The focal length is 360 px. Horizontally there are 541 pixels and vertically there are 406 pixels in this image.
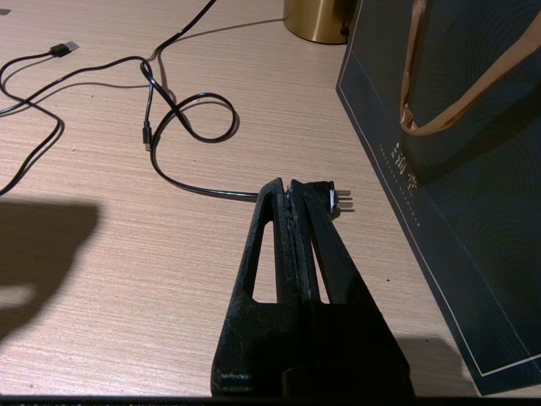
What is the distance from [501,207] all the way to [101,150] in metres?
0.32

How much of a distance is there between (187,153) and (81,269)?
13.9 centimetres

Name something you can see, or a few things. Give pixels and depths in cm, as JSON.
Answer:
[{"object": "dark gift bag", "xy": [486, 170], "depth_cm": 21.4}, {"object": "black lamp plug", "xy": [336, 198], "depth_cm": 31.1}]

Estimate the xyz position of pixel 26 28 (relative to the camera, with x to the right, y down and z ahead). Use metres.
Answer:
(-0.313, -0.223, 0.449)

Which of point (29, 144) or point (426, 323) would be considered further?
point (29, 144)

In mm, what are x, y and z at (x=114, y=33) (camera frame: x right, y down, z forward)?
(-197, -213, 448)

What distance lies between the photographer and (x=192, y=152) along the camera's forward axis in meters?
0.35

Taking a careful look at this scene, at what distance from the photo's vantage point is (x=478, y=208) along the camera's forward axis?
0.23 metres

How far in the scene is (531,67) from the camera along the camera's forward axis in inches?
6.95

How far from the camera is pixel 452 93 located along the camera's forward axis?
22.9cm

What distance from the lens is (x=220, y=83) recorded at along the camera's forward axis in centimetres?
40.5

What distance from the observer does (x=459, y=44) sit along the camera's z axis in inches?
8.59

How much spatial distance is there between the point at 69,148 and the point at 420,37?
0.32m

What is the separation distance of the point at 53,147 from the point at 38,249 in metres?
0.11

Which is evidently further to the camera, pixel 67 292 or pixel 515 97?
pixel 67 292

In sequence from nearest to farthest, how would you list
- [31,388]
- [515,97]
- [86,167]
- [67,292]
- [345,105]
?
[515,97]
[31,388]
[67,292]
[86,167]
[345,105]

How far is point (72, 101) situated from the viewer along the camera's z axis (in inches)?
14.91

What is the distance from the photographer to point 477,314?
0.24 metres
